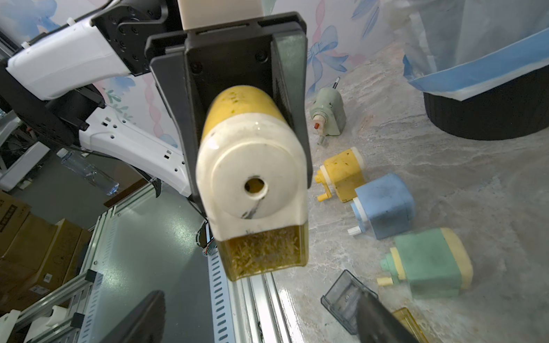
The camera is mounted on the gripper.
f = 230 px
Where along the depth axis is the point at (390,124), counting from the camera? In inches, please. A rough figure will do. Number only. 20
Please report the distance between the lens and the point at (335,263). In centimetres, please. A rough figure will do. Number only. 39
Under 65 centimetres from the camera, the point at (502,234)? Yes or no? Yes.
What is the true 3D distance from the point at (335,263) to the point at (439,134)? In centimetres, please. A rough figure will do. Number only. 29
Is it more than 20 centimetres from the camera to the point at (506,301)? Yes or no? Yes.
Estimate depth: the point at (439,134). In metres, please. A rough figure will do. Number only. 0.44
